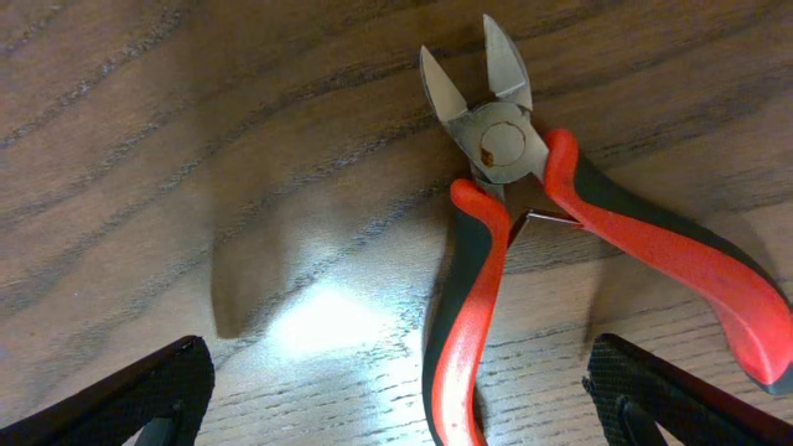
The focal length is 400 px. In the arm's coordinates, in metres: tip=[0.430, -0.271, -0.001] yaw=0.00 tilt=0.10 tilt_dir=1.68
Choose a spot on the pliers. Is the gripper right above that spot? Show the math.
Pliers: at (508, 150)
Where the gripper would land: (392, 347)
Error right in the image ≈ 0.021 m
Error up in the image ≈ 0.052 m
Image right, in the arm's axes = (cos(yaw), sin(yaw)) = (cos(0.00), sin(0.00)) = (1.000, 0.000)
Image up, in the arm's axes = (-sin(yaw), cos(yaw)) = (0.000, 1.000)
Move = error right × image right + error up × image up = 0.021 × (1.000, 0.000) + 0.052 × (0.000, 1.000) = (0.021, 0.052) m
New position = tip + move = (0.430, -0.271) + (0.021, 0.052) = (0.451, -0.219) m
Length of the move = √(0.021² + 0.052²) = 0.056 m
Lined up (within 0.02 m)? 0.056 ≥ 0.02, so no
